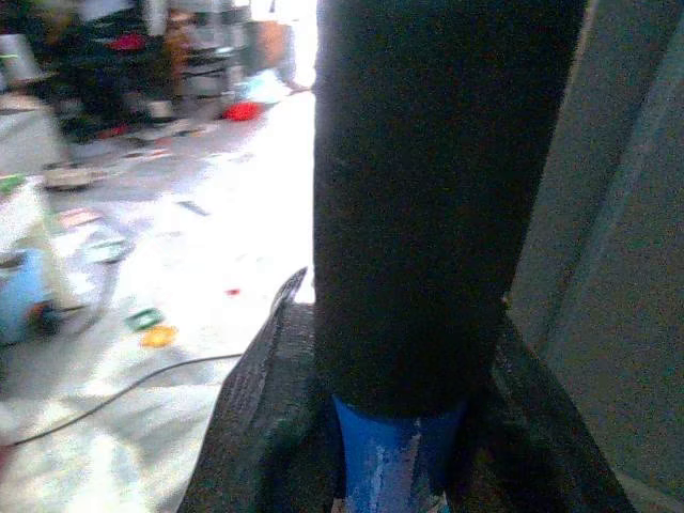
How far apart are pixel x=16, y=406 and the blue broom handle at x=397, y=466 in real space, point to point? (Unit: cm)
Around 125.2 cm.

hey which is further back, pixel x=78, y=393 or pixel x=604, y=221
Pixel x=78, y=393.

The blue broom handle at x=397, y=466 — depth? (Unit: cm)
Around 6.2 cm.

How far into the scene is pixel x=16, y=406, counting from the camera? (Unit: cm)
Around 100.8 cm.

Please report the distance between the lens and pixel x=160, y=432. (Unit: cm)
Around 96.6 cm.

